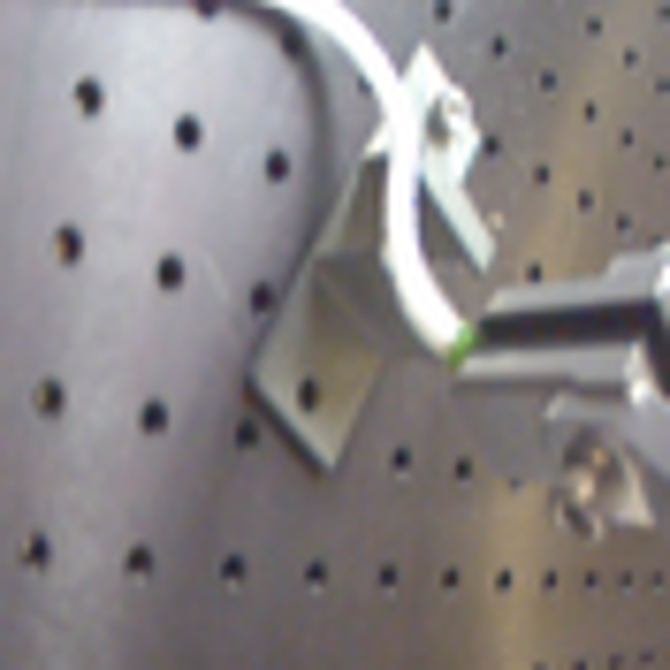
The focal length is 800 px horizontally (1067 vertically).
**Question:** Can you tell how far pixel (3,49) is from the camera?
a. 76 mm
b. 108 mm
c. 153 mm
d. 217 mm
**Answer:** c

**Question:** Next, the distance between pixel (620,148) and pixel (239,323).
a. 53 mm
b. 168 mm
c. 298 mm
d. 94 mm
**Answer:** b

**Question:** What distance is there between pixel (3,49) and pixel (392,521)?
a. 272 mm
b. 136 mm
**Answer:** b

**Question:** Estimate how far pixel (521,574) lies from pixel (574,102) in the physical scene.
a. 189 mm
b. 122 mm
**Answer:** b

**Question:** Tell me the distance from the viewpoint to pixel (87,620).
a. 293 mm
b. 907 mm
c. 516 mm
d. 167 mm
**Answer:** d

